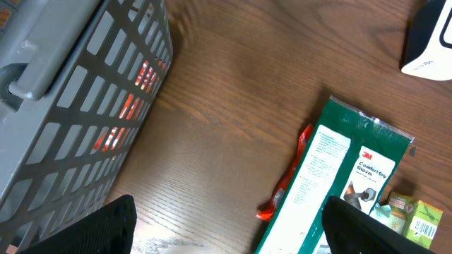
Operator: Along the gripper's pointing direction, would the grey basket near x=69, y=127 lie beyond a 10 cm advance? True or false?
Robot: False.
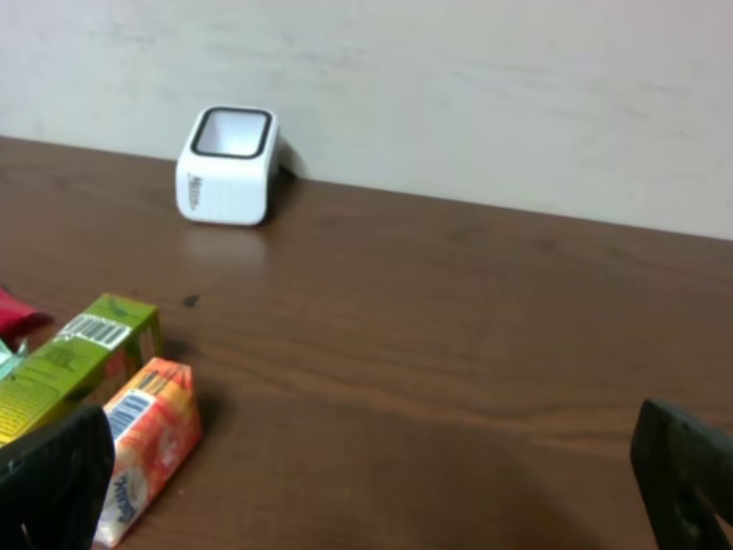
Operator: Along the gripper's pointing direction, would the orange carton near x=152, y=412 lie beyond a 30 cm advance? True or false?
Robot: False.
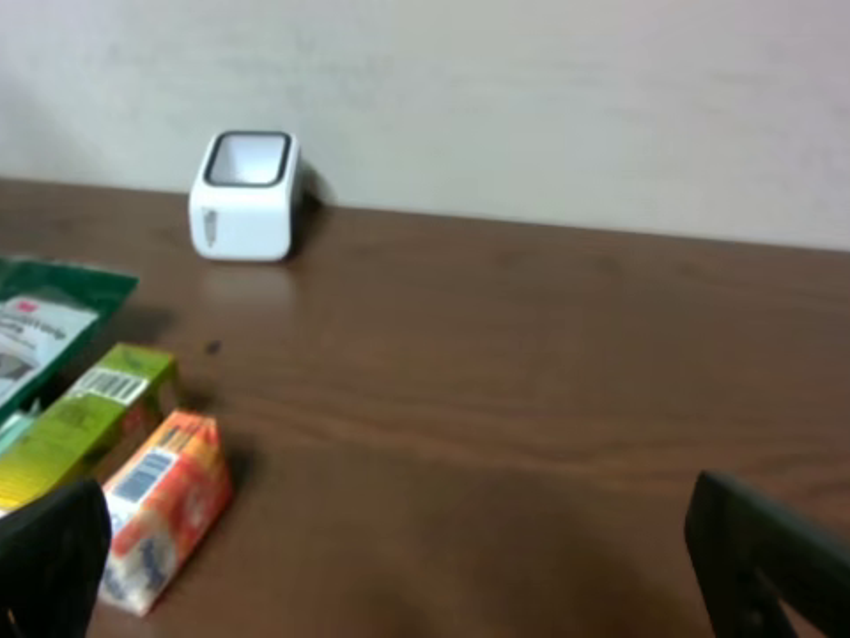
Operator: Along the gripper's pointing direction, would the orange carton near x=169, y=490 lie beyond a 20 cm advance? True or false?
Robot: False.
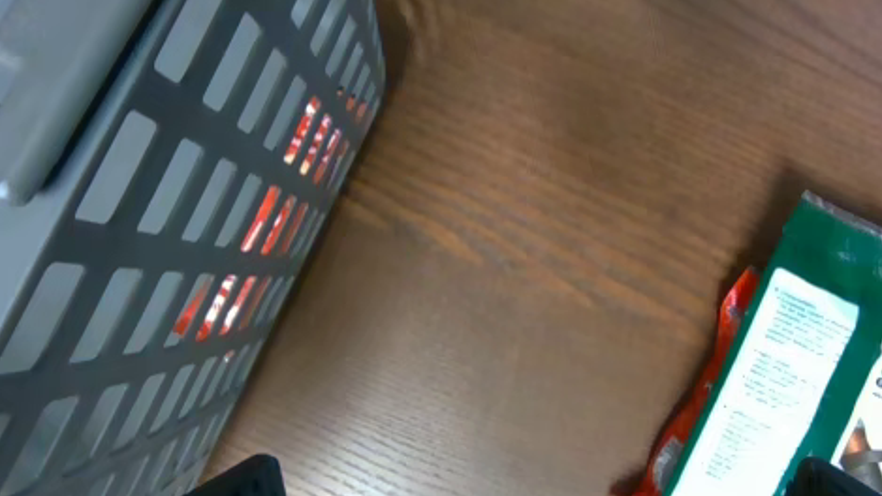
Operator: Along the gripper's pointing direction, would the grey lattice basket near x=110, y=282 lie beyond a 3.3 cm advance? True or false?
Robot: True.
